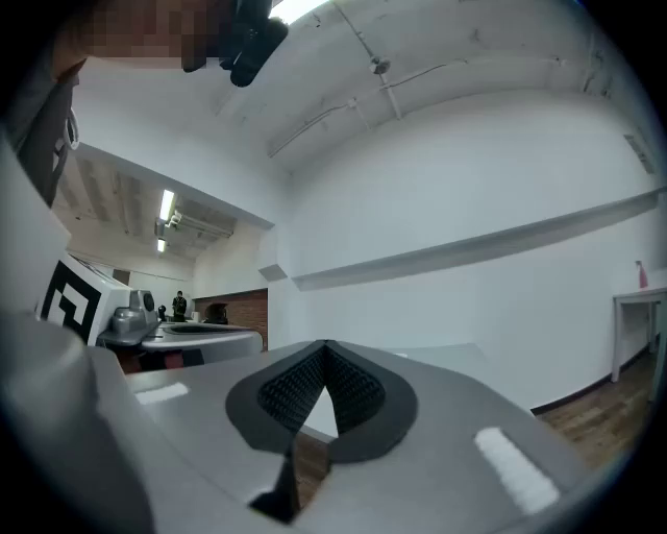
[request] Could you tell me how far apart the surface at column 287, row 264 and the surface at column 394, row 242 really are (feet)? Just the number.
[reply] 3.9
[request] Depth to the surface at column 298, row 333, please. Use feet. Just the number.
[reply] 5.6
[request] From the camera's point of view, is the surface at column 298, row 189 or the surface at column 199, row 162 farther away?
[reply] surface at column 298, row 189
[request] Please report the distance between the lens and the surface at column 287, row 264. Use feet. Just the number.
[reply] 5.9
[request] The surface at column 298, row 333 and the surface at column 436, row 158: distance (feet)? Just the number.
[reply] 7.5
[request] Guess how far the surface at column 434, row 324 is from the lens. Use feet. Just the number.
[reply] 3.5
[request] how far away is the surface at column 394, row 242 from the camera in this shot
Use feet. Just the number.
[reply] 4.0
